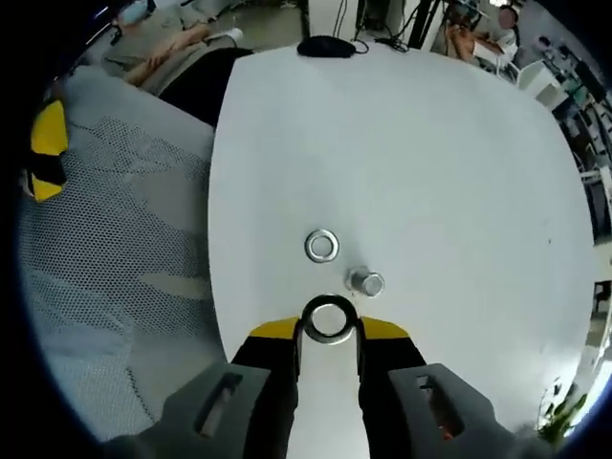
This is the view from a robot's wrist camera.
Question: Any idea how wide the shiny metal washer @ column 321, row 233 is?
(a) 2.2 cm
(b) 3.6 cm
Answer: (b)

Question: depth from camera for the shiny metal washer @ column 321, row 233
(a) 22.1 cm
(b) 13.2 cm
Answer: (a)

